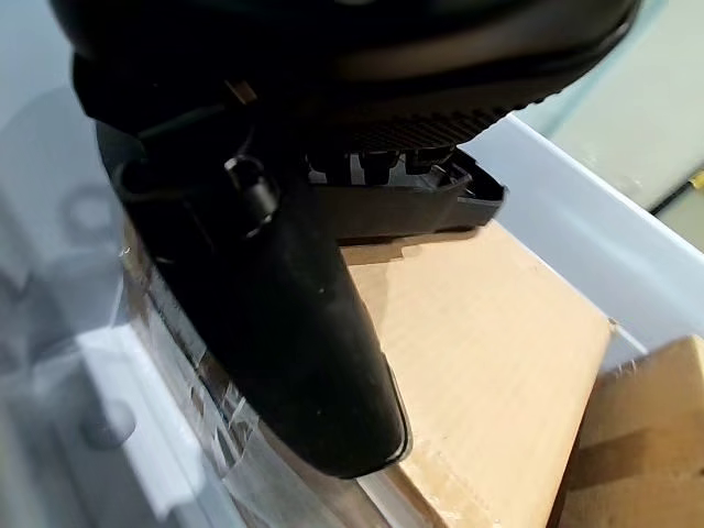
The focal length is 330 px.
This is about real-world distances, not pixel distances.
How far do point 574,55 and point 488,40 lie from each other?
0.055 feet

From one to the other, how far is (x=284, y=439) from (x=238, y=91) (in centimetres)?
7.4

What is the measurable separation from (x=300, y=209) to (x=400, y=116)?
27 mm

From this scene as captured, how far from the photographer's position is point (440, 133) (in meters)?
0.07

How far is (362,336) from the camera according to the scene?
7.7 cm

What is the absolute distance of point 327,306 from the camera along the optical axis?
69 millimetres

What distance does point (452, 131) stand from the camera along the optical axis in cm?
7.5

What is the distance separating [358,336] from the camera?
0.249 feet

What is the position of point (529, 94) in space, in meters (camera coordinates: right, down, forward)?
(0.034, -0.034, 0.062)

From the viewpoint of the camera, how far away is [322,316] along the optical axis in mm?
69

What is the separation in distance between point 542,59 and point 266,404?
8.3 cm

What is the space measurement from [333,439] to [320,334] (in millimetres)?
28

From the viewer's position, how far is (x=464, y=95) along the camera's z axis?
0.06 meters

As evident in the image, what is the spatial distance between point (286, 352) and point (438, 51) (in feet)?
0.19

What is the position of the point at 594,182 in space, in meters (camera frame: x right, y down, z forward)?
(0.195, -0.073, 0.267)

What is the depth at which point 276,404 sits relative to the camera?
0.07 meters

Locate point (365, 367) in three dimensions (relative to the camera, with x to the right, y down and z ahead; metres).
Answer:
(0.004, 0.022, 0.078)

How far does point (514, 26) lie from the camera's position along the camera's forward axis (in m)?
0.05
